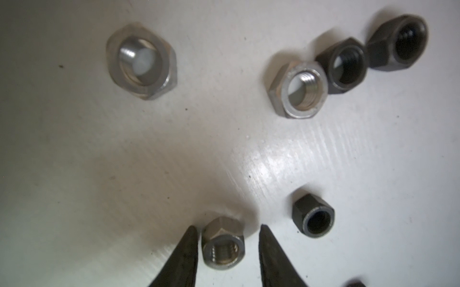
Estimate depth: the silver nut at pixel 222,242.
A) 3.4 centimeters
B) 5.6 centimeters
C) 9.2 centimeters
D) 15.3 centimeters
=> C
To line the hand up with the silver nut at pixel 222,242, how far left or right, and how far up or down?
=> left 0.4 centimeters and down 0.2 centimeters
